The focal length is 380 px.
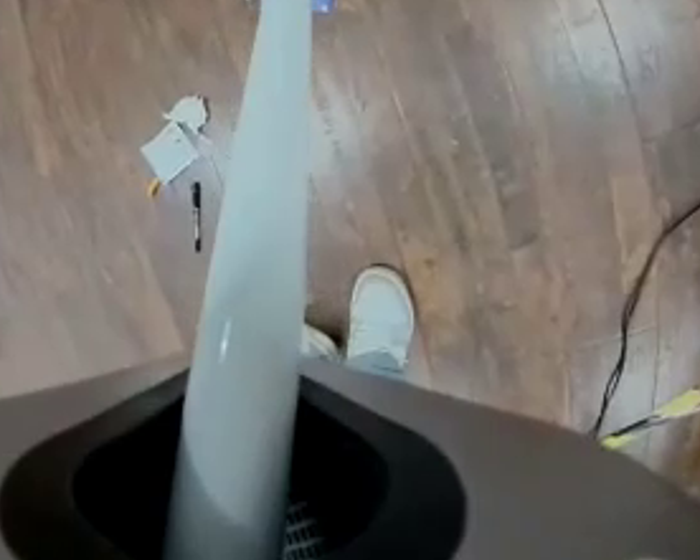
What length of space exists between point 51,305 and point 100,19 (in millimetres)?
794

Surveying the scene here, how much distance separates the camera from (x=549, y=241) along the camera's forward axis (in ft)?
1.929

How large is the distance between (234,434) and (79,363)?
116.7cm

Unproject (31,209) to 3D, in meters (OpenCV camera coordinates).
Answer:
(-0.810, -0.137, 0.764)

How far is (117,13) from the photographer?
51.3 centimetres

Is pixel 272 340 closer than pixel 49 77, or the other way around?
pixel 272 340

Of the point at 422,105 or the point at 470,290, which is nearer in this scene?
the point at 422,105

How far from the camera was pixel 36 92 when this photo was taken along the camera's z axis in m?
0.616

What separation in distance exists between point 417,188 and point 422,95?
14.1 centimetres

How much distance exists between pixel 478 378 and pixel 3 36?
1312 millimetres

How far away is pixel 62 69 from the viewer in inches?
22.89

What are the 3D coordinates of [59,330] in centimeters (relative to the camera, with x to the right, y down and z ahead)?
(-80.6, 19.6, 92.8)

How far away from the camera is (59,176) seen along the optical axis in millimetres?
700

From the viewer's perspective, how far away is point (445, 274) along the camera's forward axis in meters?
0.638

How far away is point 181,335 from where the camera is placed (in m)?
0.812

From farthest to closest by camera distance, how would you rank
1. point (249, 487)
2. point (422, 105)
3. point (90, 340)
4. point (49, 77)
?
point (90, 340), point (49, 77), point (422, 105), point (249, 487)

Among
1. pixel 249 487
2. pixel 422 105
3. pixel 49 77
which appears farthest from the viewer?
pixel 49 77

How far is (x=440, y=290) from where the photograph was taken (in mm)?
651

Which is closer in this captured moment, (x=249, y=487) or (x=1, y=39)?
(x=249, y=487)

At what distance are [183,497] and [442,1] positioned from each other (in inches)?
23.53

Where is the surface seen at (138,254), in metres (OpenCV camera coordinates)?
(-0.446, -0.036, 0.742)

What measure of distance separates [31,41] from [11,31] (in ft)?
0.326

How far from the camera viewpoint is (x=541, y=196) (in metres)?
0.559
